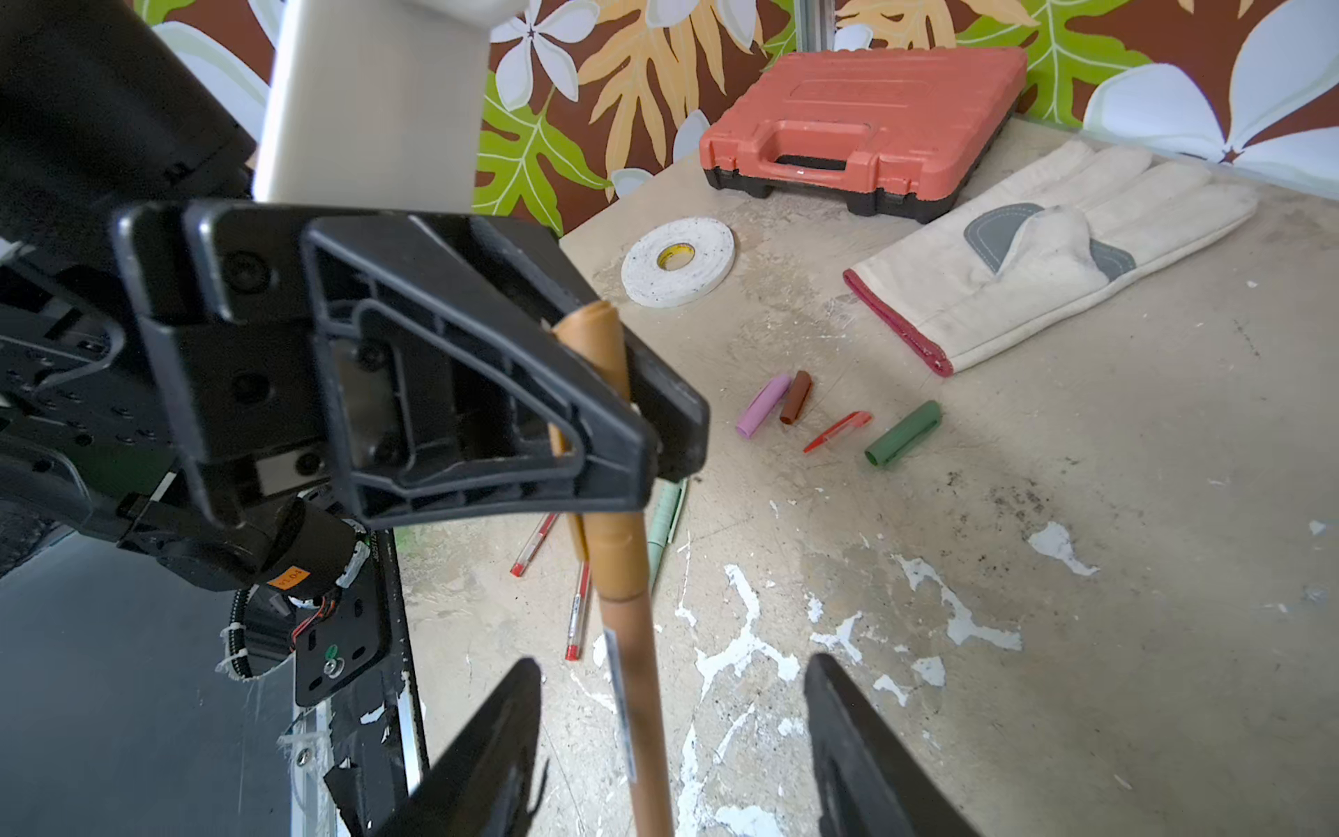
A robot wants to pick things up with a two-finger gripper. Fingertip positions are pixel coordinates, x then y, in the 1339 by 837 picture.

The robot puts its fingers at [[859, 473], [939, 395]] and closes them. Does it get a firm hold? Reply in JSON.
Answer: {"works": true}

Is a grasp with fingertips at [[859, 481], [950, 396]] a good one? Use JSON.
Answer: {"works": true}

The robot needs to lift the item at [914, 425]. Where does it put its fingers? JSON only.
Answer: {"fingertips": [[854, 472], [956, 405]]}

